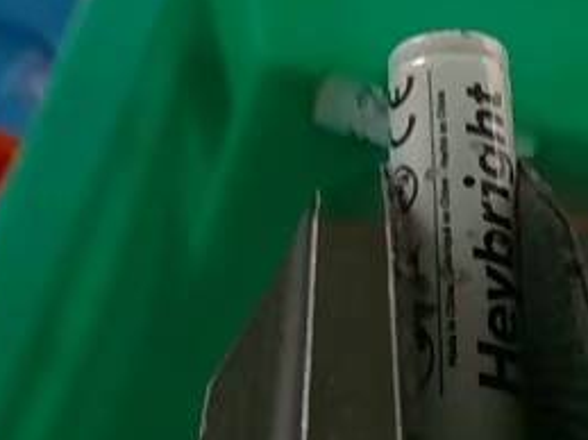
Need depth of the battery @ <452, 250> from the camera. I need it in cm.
8.5
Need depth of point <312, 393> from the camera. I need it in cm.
6.2
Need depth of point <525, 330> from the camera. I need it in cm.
8.2
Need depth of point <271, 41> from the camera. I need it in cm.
19.9
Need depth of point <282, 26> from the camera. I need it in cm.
19.3
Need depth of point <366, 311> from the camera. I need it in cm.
6.8
